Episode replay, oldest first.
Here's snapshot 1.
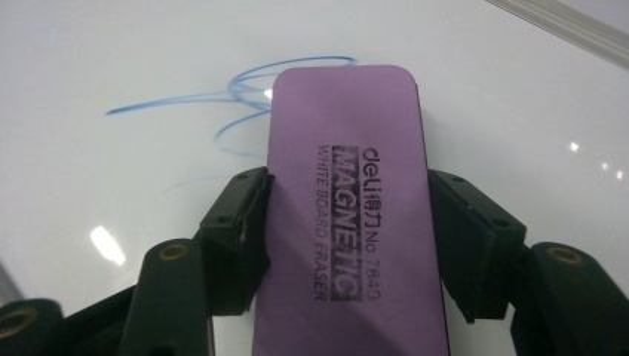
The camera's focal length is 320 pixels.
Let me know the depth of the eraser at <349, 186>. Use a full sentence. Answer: The eraser at <349, 186> lies at roughly 87 mm from the camera.
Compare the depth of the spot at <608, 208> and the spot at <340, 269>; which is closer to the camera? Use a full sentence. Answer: In this photo, of the spot at <608, 208> and the spot at <340, 269>, the one closer to the camera is the spot at <340, 269>.
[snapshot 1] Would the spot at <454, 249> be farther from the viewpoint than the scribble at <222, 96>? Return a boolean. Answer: false
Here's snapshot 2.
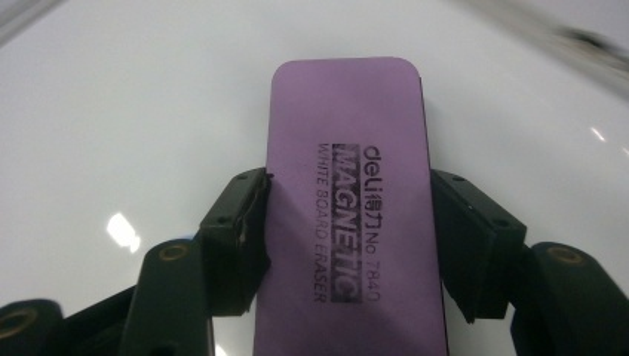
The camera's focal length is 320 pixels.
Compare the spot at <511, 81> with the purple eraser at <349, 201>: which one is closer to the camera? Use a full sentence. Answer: Of the spot at <511, 81> and the purple eraser at <349, 201>, the camera is closer to the purple eraser at <349, 201>.
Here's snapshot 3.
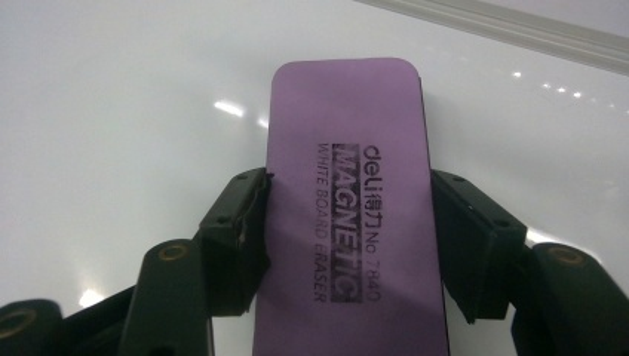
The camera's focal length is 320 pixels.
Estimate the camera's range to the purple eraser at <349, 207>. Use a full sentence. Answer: The purple eraser at <349, 207> lies at roughly 85 mm from the camera.
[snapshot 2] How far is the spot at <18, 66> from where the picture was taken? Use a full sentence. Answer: The spot at <18, 66> lies at roughly 159 mm from the camera.
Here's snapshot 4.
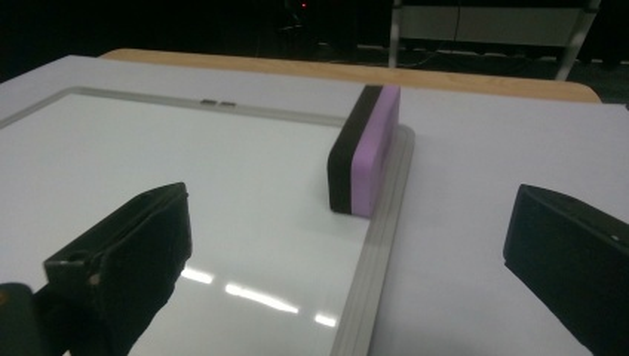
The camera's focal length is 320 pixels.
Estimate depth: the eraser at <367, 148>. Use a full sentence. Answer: The eraser at <367, 148> has a depth from the camera of 197 mm.
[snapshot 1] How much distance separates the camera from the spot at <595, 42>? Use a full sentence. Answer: The scene depth at the spot at <595, 42> is 146 mm.
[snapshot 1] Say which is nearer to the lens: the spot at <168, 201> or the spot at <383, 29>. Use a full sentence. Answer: Looking at the spot at <168, 201> and the spot at <383, 29>, what sits nearer the lens is the spot at <168, 201>.
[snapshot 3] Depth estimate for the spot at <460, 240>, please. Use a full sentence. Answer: The camera is separated from the spot at <460, 240> by 74 mm.
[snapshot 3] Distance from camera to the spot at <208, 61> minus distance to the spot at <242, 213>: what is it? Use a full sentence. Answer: Compared with the spot at <242, 213>, the spot at <208, 61> is farther from the lens by 79 mm.
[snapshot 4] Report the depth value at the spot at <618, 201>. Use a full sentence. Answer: The spot at <618, 201> is at a depth of 228 mm.
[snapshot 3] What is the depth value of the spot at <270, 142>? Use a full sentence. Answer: The distance between the lens and the spot at <270, 142> is 92 mm.
